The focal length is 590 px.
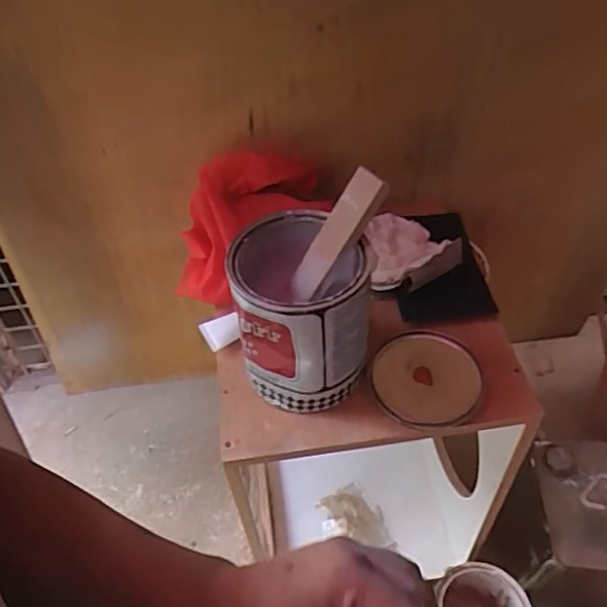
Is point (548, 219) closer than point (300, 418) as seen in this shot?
No

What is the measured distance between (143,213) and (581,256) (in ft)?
2.919

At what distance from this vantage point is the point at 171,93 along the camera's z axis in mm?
845

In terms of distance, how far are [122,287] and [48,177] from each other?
0.233 meters

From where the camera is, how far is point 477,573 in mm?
1047

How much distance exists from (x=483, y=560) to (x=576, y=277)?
0.626 m

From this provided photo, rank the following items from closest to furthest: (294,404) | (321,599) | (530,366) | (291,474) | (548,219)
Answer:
(321,599) < (294,404) < (548,219) < (291,474) < (530,366)

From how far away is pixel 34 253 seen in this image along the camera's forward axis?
3.427ft

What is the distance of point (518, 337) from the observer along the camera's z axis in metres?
1.410

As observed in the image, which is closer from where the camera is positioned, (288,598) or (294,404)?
(288,598)

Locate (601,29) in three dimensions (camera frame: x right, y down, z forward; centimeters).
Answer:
(43.2, -39.7, 85.1)

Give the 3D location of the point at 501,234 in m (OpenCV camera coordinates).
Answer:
(0.392, -0.137, 1.162)

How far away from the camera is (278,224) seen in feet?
2.460

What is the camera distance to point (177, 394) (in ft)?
5.099

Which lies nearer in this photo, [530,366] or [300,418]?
[300,418]

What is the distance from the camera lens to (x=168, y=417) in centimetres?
156.4

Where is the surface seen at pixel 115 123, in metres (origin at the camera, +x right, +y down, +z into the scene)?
(-0.284, -0.271, 0.888)

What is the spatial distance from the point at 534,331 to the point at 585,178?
16.78 inches

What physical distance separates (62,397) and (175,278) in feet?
2.435

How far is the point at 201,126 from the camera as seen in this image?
0.890m

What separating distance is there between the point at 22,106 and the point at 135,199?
211 mm

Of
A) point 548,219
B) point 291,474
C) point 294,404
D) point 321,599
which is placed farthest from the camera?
point 291,474

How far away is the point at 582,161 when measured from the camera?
1052mm
